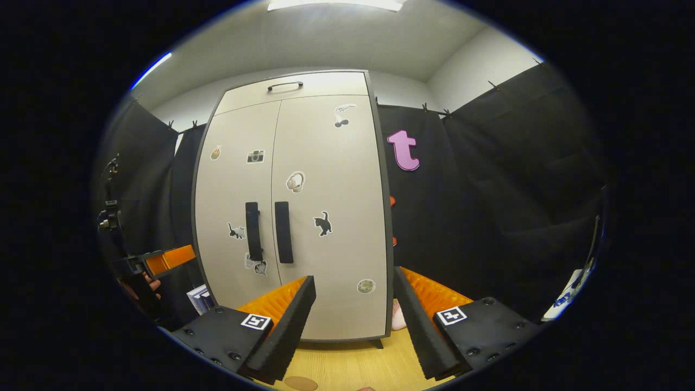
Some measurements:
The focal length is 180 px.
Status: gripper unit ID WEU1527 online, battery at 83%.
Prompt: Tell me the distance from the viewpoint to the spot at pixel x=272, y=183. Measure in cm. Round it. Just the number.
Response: 40

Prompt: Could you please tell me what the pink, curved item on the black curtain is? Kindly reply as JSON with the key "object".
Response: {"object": "letter t"}

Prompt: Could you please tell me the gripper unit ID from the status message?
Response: WEU1527

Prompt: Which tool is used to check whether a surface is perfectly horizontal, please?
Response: A spirit level

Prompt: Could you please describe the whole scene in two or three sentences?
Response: A fisheye view shows a tall, pale cabinet with dark handles and several stickers on its doors, standing in a space lined with black curtains. A pink letter hangs on the curtain to the right, and the black and orange jaws of a gripper reach in from the bottom. Lights are visible on the ceiling above.

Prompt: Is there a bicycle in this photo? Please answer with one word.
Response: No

